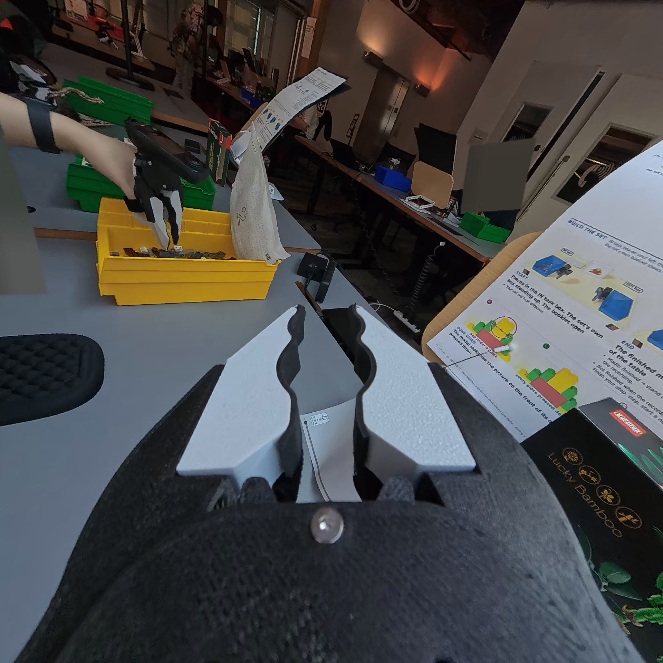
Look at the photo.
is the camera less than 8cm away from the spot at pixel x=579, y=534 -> No
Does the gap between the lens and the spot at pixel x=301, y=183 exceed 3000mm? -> Yes
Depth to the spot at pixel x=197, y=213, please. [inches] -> 24.1in
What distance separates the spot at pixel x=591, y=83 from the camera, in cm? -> 319.7cm
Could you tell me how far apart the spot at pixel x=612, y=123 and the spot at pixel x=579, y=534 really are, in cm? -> 482.3cm
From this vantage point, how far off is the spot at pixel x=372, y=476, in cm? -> 34.9cm
